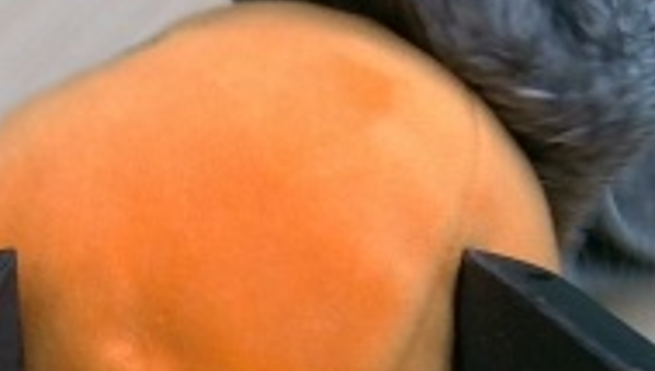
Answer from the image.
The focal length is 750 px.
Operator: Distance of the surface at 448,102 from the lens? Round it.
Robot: About 12 centimetres from the camera.
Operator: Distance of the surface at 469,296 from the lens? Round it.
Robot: About 10 centimetres from the camera.
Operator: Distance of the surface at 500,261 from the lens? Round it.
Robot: About 10 centimetres from the camera.
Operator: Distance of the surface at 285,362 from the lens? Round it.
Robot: About 10 centimetres from the camera.
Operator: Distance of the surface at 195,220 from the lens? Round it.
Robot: About 9 centimetres from the camera.
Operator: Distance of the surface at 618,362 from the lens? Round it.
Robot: About 8 centimetres from the camera.
